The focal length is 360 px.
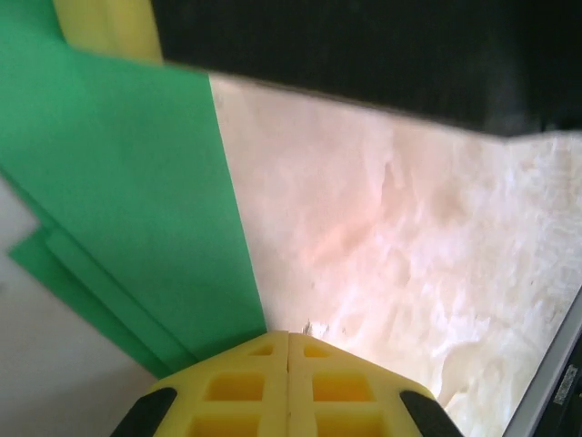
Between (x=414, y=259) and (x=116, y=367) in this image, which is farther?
(x=414, y=259)

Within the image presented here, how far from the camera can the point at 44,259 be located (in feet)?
0.203

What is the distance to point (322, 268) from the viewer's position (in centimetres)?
10.6

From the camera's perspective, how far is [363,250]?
0.117 metres

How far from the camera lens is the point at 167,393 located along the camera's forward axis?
0.062 meters

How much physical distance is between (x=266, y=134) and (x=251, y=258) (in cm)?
3.1

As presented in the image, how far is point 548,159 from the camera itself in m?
0.230

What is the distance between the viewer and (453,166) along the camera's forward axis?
15.1 cm

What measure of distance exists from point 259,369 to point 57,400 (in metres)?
0.037

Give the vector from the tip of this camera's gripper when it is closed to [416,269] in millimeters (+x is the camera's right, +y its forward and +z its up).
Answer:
(50, 44, 16)

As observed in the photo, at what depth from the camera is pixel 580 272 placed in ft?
0.980

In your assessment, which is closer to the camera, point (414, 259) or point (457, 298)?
point (414, 259)

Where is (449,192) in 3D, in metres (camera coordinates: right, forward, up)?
(0.070, 0.151, 0.012)

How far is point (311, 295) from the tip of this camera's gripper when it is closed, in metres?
0.018

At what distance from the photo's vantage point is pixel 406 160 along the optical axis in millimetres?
129

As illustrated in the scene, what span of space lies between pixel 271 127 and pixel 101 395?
7.0cm

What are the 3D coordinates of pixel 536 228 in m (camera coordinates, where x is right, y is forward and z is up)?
(0.157, 0.222, -0.004)

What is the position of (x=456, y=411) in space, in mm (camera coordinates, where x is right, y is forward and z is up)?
(81, 168, -90)

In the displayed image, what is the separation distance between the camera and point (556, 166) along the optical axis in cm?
24.2

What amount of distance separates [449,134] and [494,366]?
13.2 centimetres

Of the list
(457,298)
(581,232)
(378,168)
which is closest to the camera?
(378,168)

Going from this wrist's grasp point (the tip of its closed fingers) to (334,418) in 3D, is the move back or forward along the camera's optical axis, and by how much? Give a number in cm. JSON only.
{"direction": "back", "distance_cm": 3.6}

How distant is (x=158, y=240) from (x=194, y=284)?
0.013 metres

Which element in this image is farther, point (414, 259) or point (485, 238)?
point (485, 238)

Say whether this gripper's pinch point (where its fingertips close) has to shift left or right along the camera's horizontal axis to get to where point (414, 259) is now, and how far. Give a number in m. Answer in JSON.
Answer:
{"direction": "right", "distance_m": 0.048}

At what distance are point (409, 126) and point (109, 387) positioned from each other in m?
0.120

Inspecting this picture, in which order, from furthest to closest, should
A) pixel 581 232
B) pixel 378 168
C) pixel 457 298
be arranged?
1. pixel 581 232
2. pixel 457 298
3. pixel 378 168
